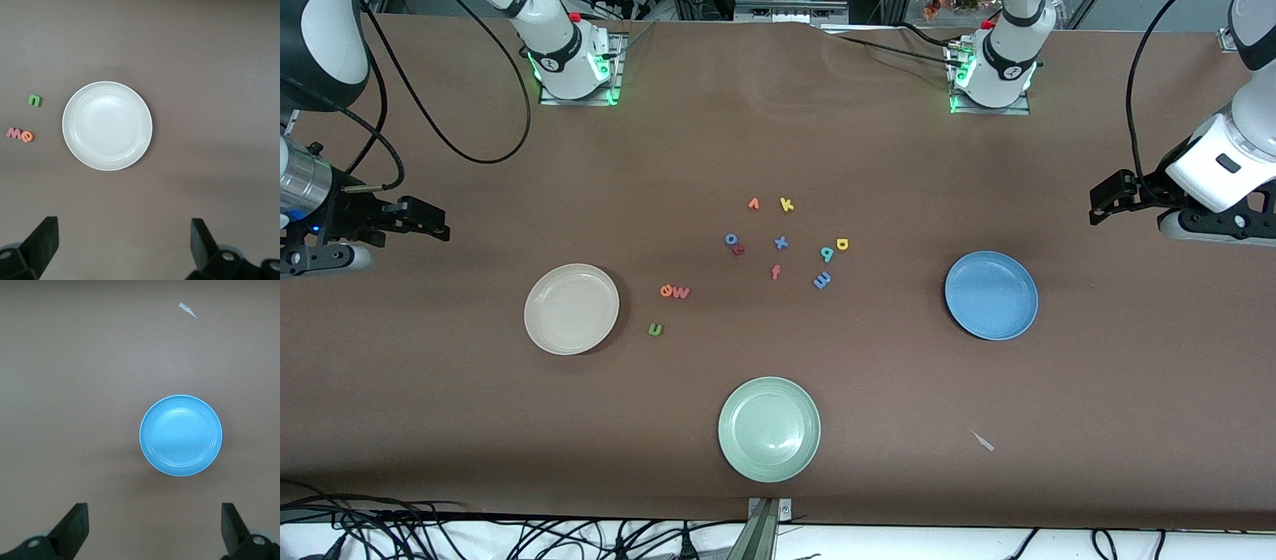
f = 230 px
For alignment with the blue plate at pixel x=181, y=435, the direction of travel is right.
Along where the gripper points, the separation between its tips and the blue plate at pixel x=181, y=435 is 39.7 centimetres.
